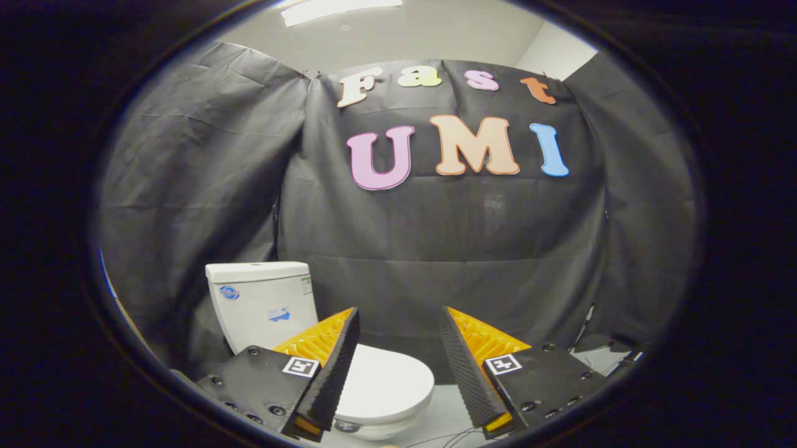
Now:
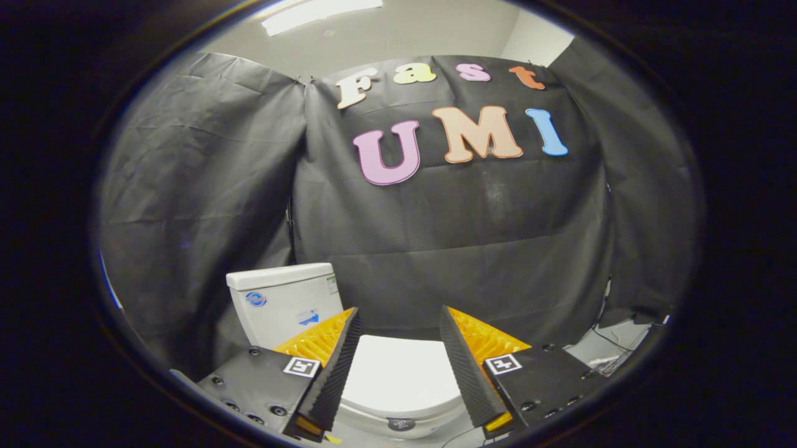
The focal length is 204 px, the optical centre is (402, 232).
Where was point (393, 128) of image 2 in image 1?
[388, 132]
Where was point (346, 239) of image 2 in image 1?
[328, 241]
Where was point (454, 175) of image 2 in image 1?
[443, 187]
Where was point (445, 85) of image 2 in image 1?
[449, 91]
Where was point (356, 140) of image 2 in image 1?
[350, 141]
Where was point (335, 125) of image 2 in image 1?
[333, 123]
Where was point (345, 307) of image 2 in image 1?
[320, 308]
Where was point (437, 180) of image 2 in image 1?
[426, 191]
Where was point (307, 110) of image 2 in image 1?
[308, 106]
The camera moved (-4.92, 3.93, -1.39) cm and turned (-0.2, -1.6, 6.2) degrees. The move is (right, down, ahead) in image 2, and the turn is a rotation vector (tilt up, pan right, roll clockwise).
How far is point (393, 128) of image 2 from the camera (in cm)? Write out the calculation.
In image 1: (388, 132)
Lens distortion: too large to triangulate
Estimated depth: about 81.8 cm
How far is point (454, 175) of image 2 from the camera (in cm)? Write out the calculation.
In image 1: (443, 187)
Lens distortion: too large to triangulate
Estimated depth: about 78.1 cm
